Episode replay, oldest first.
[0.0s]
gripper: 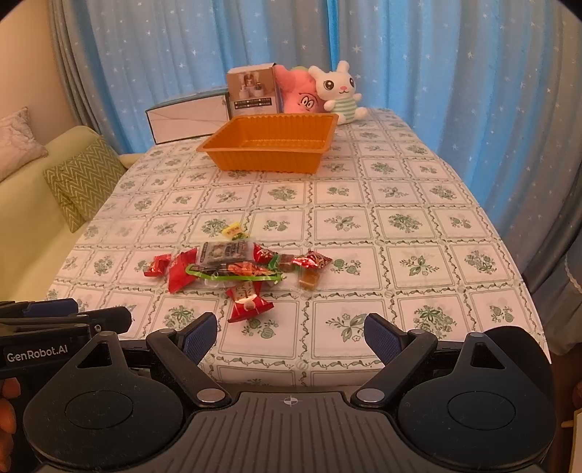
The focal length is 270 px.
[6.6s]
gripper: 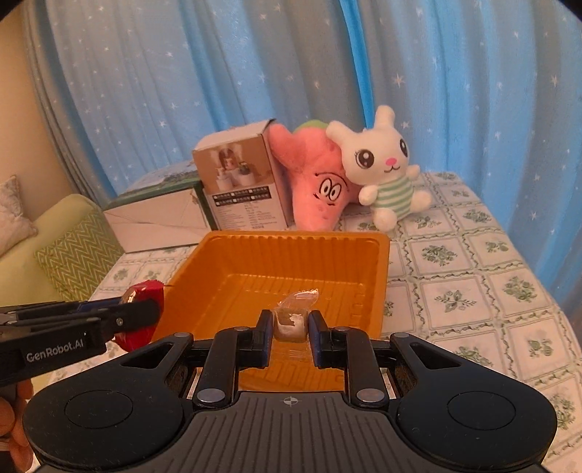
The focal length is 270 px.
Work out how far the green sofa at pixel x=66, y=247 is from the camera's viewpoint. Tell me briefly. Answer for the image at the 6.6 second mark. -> Roughly 35.9 in from the viewpoint.
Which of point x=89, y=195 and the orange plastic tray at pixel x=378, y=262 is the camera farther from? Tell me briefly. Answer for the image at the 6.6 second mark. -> Point x=89, y=195 sits farther back.
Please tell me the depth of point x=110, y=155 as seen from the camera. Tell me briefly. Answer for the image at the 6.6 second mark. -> Roughly 39.3 in from the viewpoint.
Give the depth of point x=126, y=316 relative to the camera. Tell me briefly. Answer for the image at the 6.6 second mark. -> 5.5 in.
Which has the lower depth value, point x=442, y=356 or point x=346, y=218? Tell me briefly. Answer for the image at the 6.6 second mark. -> Point x=442, y=356, I think.
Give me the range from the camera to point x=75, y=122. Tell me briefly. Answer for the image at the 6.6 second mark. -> The depth is 35.6 in.
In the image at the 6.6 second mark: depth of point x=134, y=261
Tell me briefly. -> It's 21.3 in away.
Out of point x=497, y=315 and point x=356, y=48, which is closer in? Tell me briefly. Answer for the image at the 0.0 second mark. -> Point x=497, y=315 is closest.
